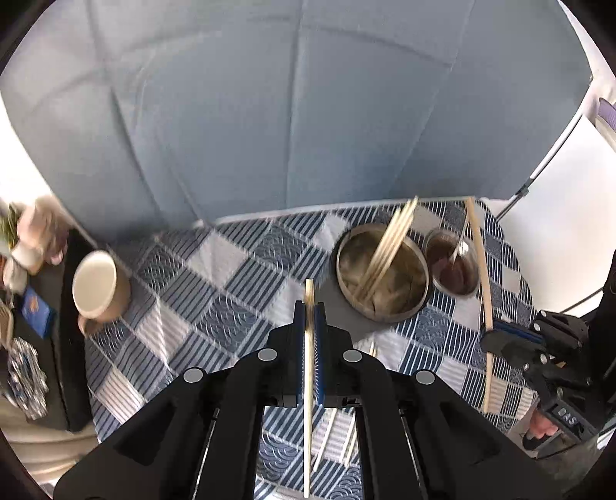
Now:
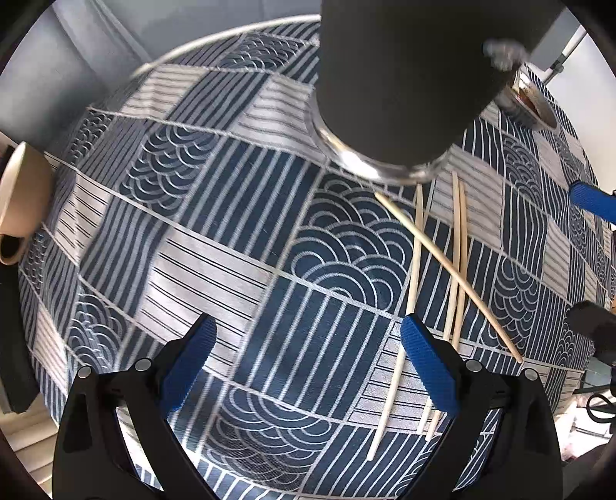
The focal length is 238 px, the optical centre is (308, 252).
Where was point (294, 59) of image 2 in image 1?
[299, 261]
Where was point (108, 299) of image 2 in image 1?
hidden
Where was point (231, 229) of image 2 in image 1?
hidden
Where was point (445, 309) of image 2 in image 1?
hidden
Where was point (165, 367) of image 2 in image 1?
on the gripper
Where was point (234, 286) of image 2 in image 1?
hidden
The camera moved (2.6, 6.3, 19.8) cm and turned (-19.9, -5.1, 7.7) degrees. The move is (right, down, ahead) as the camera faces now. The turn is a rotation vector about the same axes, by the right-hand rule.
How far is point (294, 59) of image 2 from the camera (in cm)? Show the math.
In image 1: (299, 261)
Lens distortion: too large to triangulate
Estimated depth: about 16.8 cm
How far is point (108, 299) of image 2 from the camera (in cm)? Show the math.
In image 1: hidden, so can't triangulate
Estimated depth: about 12.4 cm
